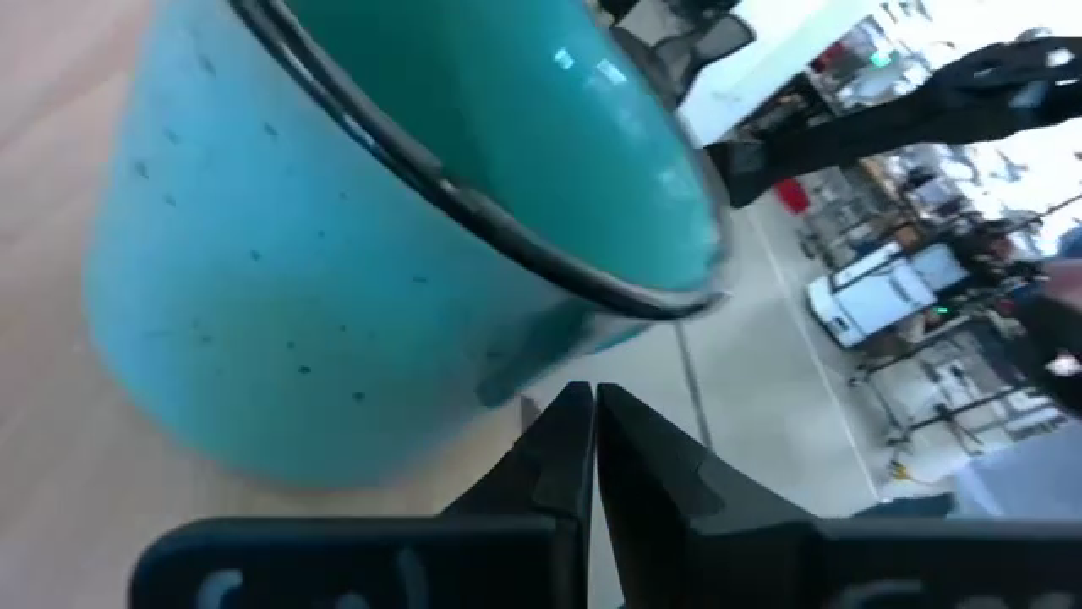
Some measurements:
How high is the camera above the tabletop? Approximately 308 mm.
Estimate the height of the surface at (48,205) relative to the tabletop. Approximately 0 mm.
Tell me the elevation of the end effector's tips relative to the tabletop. Approximately 248 mm.
